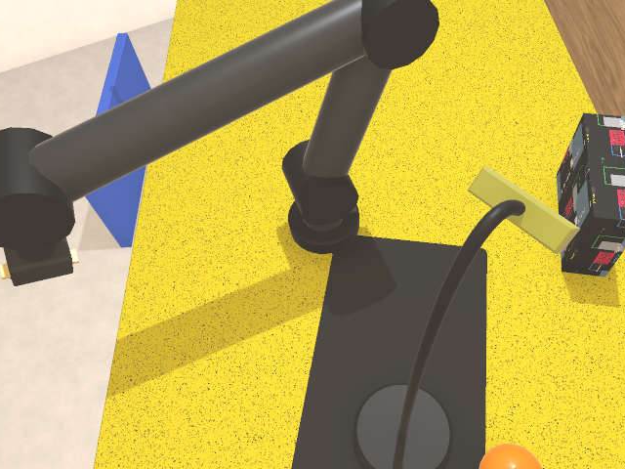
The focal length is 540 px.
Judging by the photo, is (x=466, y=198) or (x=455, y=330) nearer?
(x=455, y=330)

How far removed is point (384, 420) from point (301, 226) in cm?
34.6

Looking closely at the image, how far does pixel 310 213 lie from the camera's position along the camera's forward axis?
834 mm

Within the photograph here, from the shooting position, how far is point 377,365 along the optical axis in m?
0.81

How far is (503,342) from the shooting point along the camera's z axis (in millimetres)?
815

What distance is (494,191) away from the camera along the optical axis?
0.44 meters

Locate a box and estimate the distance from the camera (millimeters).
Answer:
(599, 194), 764 millimeters

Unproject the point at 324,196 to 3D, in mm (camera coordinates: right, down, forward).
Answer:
(19, -56, 814)

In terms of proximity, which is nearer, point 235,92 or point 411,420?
point 235,92

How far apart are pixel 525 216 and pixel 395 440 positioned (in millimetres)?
427

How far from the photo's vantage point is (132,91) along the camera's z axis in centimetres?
219.2

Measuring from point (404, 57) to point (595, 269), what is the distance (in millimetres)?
477

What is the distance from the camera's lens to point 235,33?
130.1cm

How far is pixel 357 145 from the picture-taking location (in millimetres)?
776

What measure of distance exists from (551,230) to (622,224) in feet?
1.35

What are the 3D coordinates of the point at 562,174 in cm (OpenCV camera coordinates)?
(44.3, -10.6, 93.7)

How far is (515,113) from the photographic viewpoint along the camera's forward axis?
3.539 ft
